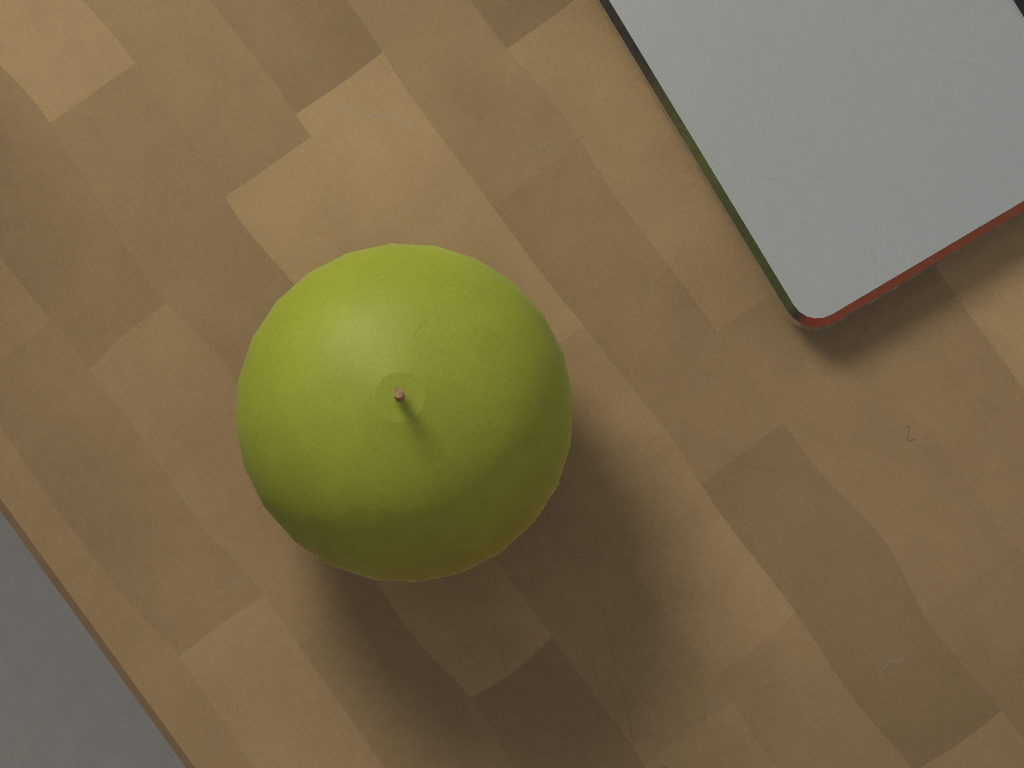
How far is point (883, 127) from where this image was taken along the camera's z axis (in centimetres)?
106.6

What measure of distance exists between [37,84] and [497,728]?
0.204m

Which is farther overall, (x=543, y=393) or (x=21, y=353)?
(x=21, y=353)

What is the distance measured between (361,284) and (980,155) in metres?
0.170

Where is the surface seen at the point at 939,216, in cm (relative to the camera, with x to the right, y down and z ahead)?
(10.9, -4.3, 106.3)

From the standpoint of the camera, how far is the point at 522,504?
101.2 cm

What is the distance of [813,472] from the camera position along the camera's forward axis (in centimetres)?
106.8

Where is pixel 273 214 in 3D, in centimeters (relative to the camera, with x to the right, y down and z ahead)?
(-6.1, -4.4, 107.6)

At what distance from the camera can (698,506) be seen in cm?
106.8

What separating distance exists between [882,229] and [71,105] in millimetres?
211

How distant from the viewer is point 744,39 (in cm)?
106.8

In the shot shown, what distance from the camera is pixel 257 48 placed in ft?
3.546

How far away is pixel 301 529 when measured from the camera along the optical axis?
1.013m

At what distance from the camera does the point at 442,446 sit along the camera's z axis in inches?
39.15

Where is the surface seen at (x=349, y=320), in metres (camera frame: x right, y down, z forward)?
(-0.039, -0.015, 1.001)

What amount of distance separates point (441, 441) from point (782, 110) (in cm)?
14.0

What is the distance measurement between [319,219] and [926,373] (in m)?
0.161

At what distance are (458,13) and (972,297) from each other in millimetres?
152

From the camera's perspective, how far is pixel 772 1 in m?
1.069

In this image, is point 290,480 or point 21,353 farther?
point 21,353
